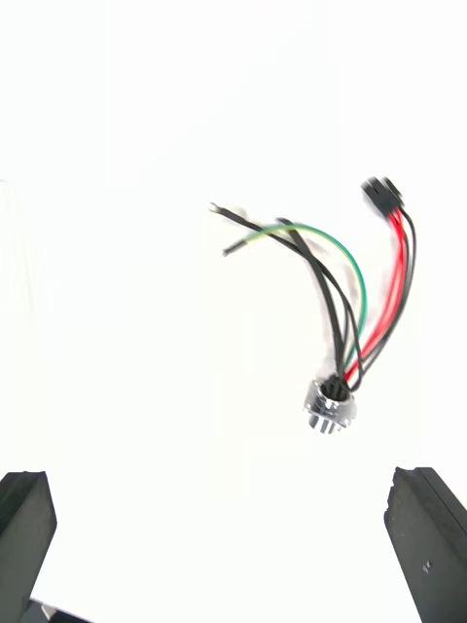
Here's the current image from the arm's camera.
(1) Need depth of the spot at (x=19, y=390) from the camera. [cm]
Solution: approx. 40.7cm
(2) What's the 3D distance the spot at (x=19, y=390) to the spot at (x=385, y=297), in cm?
Solution: approx. 37.6cm
(3) The spot at (x=118, y=391) and the spot at (x=213, y=67): which of them is farther from the lens?
Solution: the spot at (x=118, y=391)
(4) Could you figure out which of the spot at (x=148, y=255) and the spot at (x=385, y=297) is farther away?
Solution: the spot at (x=148, y=255)
(5) Between the spot at (x=256, y=307) and the spot at (x=95, y=582), which is nearer the lens?
Solution: the spot at (x=256, y=307)
